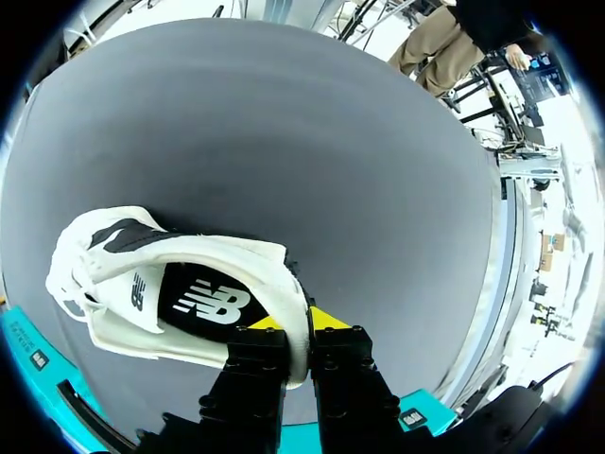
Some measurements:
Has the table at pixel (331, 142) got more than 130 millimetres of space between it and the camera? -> yes
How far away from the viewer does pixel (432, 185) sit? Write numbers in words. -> two hundred sixty-six millimetres
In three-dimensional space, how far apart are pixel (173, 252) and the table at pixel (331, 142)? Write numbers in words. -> one hundred ninety-nine millimetres
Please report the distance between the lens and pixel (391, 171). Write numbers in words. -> two hundred forty millimetres
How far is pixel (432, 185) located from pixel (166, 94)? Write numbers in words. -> four hundred two millimetres
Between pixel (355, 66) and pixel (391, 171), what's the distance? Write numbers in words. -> one hundred eighty-one millimetres
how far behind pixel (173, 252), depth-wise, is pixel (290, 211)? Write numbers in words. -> one hundred eighteen millimetres
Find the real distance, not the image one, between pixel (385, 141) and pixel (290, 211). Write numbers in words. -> one hundred sixty-six millimetres
